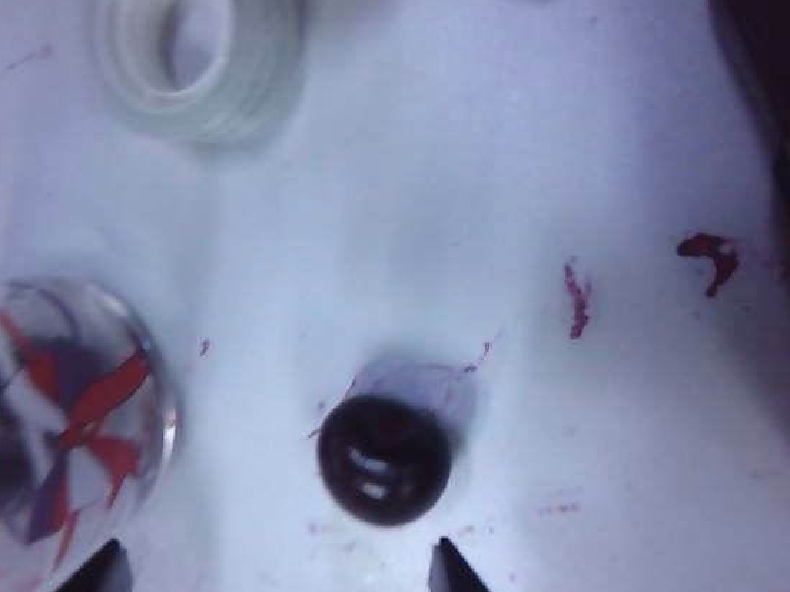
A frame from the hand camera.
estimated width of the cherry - 27 millimeters.
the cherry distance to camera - 130 millimeters.
